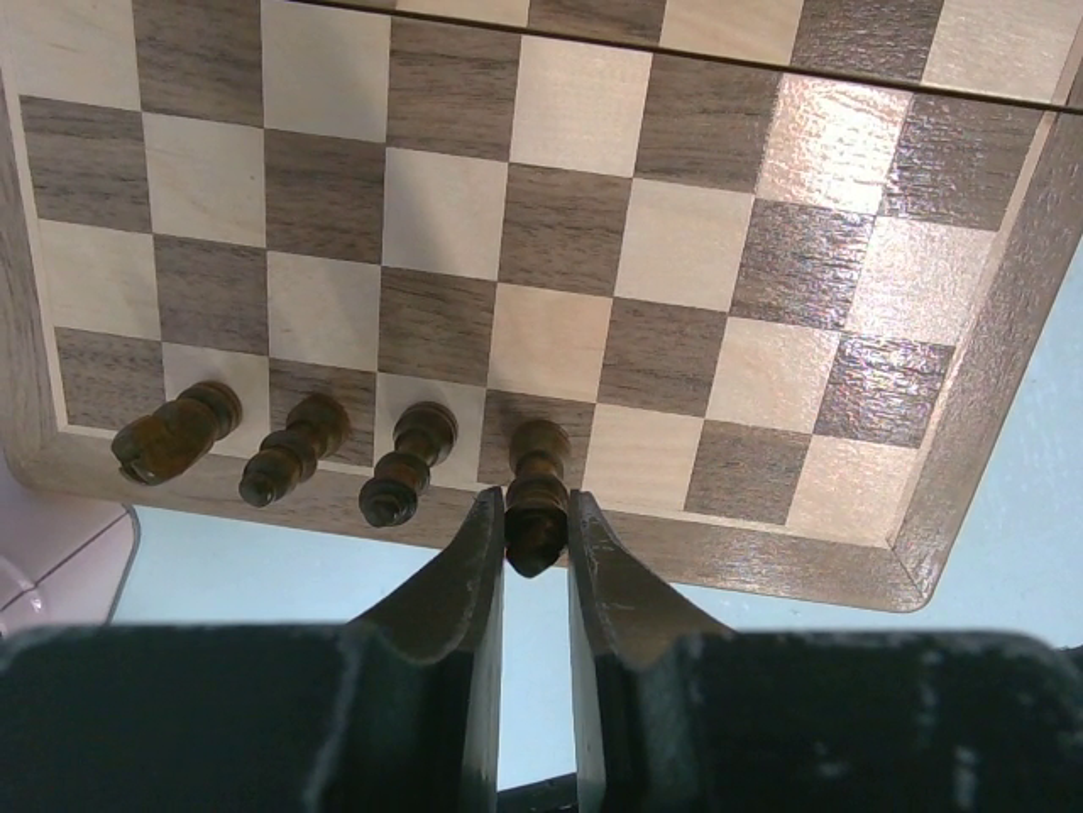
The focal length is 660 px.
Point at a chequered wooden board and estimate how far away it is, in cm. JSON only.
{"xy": [713, 266], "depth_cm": 16.8}
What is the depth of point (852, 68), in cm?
15.0
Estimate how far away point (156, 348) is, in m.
0.183
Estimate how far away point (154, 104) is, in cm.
16.0
